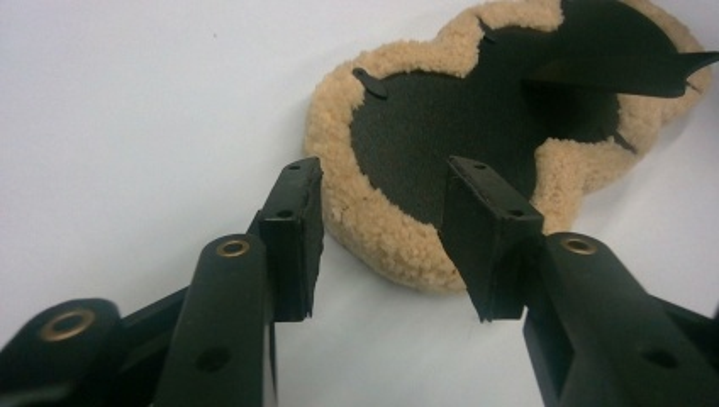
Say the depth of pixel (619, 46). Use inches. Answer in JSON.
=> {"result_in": 9.3}
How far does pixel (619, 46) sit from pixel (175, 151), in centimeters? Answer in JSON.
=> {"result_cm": 27.3}
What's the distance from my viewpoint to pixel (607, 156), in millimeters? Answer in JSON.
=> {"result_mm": 189}
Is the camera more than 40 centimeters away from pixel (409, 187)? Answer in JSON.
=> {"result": false}
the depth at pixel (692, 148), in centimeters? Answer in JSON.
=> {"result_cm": 25.4}
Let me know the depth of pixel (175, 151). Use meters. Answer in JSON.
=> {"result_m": 0.170}
